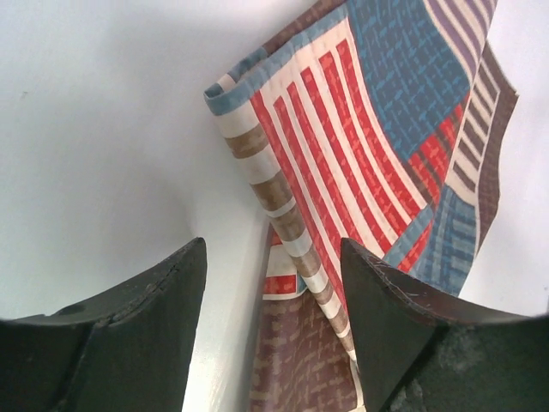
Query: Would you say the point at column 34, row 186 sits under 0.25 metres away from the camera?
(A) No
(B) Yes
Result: (B) Yes
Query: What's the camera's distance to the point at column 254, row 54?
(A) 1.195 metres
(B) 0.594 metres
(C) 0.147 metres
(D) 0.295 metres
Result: (C) 0.147 metres
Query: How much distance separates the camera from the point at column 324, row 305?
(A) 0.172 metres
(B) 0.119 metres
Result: (A) 0.172 metres
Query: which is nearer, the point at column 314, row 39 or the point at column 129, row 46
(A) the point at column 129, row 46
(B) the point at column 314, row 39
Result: (A) the point at column 129, row 46
